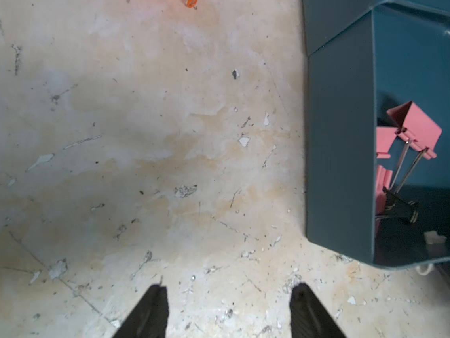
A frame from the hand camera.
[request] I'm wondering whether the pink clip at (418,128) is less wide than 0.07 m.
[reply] Yes.
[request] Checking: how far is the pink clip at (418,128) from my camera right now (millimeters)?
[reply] About 217 mm.
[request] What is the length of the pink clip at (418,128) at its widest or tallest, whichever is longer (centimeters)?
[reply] About 4.8 cm.
